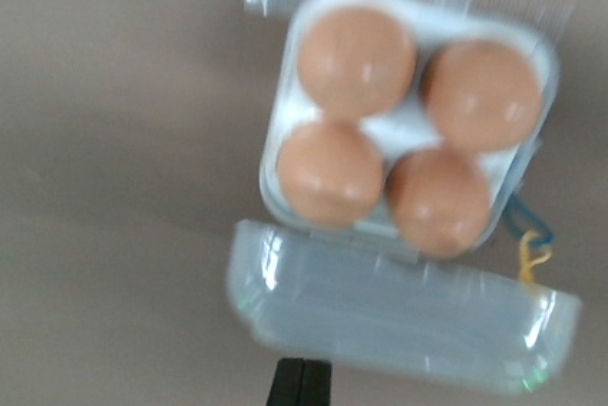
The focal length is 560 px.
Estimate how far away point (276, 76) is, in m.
0.246
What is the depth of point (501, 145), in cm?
22.6
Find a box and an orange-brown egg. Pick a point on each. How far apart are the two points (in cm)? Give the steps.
Box: pixel (291, 82), depth ≈ 22.7 cm
Orange-brown egg: pixel (357, 60), depth ≈ 20.6 cm
Difference across the image ≈ 2.7 cm
Depth difference = 22.7 - 20.6 = 2.1 cm
Straight-line distance = √(difference across the image² + depth difference²) = √(2.7² + 2.1²) = 3.4 cm
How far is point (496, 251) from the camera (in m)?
0.287
